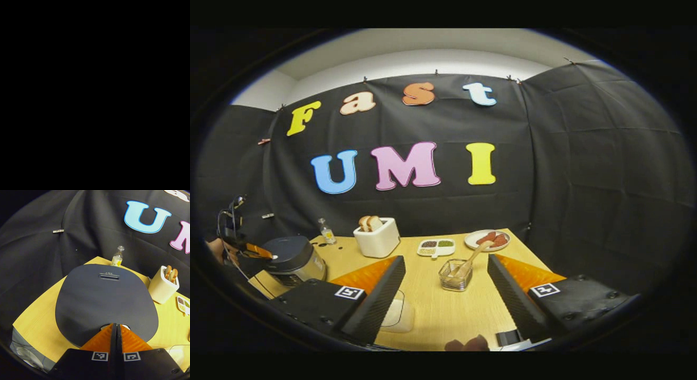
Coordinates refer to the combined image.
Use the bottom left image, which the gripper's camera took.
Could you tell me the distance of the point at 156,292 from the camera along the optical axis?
411 mm

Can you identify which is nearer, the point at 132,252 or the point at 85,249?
the point at 132,252

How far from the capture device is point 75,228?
69.0cm

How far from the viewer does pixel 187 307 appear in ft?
1.265

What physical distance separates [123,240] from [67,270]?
2.065 feet

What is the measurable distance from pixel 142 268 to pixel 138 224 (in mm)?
414

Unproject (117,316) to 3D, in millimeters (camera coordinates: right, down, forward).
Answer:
(40, 70, 168)

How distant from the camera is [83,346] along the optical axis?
8.4 centimetres

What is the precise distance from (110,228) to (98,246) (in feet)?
0.696

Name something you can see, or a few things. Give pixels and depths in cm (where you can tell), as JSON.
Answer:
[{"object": "table", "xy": [41, 323]}, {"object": "toaster", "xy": [162, 287], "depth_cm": 37.5}, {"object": "rice cooker lid", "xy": [104, 300], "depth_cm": 19.4}]

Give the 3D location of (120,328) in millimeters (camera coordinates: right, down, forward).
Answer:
(35, 75, 122)

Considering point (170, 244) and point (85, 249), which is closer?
point (170, 244)

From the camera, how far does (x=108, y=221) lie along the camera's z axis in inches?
22.04

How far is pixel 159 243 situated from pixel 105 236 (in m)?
0.417

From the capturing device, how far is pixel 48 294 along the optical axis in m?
0.393

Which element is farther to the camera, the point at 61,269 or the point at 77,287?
the point at 61,269

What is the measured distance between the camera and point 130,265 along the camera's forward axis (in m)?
0.721

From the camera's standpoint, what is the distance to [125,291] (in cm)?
21.2
